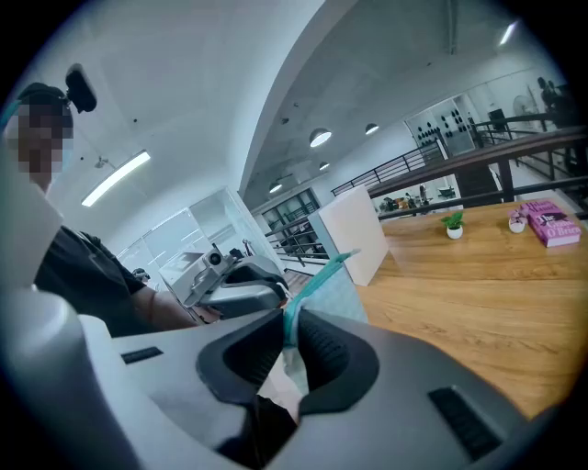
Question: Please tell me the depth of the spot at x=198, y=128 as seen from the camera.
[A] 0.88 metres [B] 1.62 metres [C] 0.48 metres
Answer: B

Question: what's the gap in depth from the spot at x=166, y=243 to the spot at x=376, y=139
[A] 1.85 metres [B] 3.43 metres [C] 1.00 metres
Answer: A

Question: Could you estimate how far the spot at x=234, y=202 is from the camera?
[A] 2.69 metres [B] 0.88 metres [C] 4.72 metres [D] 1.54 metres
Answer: A

